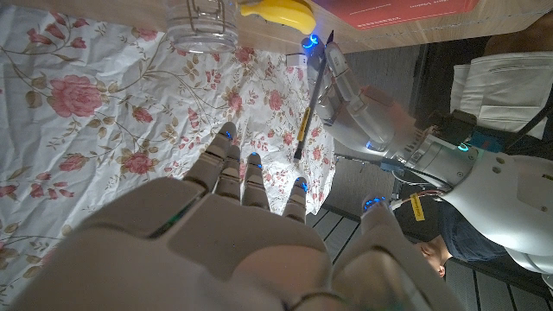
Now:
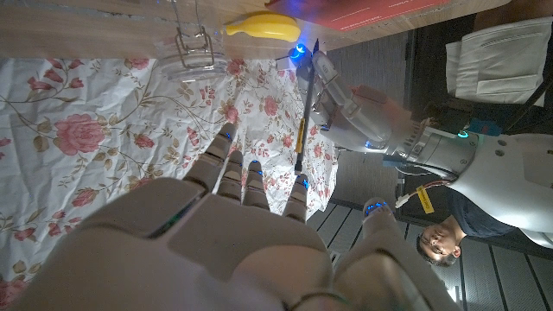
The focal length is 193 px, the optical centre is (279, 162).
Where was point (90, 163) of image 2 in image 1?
[83, 128]
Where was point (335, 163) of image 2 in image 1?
[333, 168]
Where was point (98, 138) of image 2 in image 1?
[94, 104]
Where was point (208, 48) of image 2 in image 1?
[220, 16]
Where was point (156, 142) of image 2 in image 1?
[155, 118]
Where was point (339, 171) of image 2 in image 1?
[335, 178]
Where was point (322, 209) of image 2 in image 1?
[314, 212]
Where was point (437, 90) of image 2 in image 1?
[441, 108]
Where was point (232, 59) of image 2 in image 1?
[243, 46]
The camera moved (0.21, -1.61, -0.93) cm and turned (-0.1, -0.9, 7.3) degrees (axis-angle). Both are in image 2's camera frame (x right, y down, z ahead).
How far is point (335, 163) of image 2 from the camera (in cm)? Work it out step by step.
Match in image 1: (333, 168)
Lens distortion: small
Corrected for the turn = (333, 168) rotated by (0.1, 0.9, -7.3) degrees = (337, 161)
Parallax in x = 337 - 335 = 2 px, too small to triangulate
Estimated depth ≈ 126.2 cm
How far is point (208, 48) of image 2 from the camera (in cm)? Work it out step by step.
Match in image 1: (220, 16)
Lens distortion: small, but non-square pixels can throw off triangulation
Estimated depth ≈ 20.7 cm
